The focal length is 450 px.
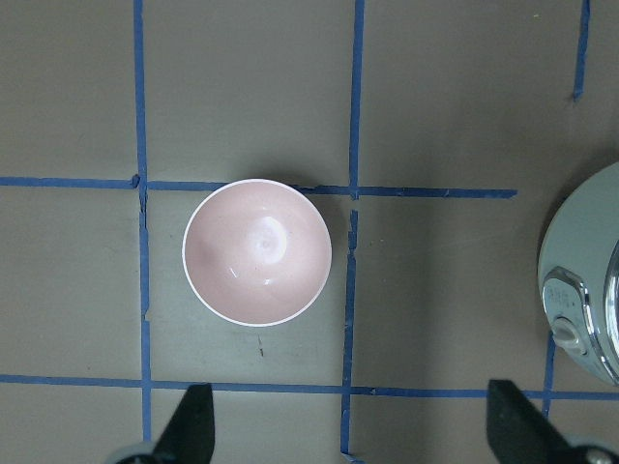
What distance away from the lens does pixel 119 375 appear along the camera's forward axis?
536mm

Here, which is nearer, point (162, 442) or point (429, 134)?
point (162, 442)

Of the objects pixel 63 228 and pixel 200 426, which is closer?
pixel 200 426

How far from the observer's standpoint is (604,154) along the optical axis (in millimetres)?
497

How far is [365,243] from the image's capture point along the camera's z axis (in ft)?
1.684

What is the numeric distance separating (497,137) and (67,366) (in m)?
0.566

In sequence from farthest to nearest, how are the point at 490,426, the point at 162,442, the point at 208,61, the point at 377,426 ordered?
the point at 377,426, the point at 208,61, the point at 490,426, the point at 162,442

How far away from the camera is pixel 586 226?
1.390 ft

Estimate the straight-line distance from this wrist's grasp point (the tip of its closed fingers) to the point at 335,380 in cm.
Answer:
39.2

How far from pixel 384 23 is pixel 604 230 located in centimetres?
30.1

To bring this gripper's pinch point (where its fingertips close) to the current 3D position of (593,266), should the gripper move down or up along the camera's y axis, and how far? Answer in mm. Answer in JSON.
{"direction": "up", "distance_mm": 29}

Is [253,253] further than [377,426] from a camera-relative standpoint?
No

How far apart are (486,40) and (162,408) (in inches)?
22.12

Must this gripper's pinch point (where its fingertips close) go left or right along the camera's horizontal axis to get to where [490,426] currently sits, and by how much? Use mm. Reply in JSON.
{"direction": "right", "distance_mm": 45}

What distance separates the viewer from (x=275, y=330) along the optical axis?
1.730 ft

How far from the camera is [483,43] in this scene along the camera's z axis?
0.484 m

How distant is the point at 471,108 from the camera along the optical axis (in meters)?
0.493

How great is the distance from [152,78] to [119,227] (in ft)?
0.561

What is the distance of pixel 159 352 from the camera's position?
0.532m

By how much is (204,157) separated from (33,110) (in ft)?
0.646

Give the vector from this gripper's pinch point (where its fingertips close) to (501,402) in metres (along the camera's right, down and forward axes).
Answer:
(0.044, -0.007, -0.026)

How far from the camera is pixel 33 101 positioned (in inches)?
19.58

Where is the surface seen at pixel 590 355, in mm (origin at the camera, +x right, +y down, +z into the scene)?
(256, 112, 411)

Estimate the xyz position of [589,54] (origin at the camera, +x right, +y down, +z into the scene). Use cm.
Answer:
(30.1, -19.4, 48.4)

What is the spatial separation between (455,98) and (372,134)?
98mm

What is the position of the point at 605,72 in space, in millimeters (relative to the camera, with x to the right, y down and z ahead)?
(320, -175, 486)

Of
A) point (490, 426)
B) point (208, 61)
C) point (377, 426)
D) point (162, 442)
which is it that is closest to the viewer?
point (162, 442)
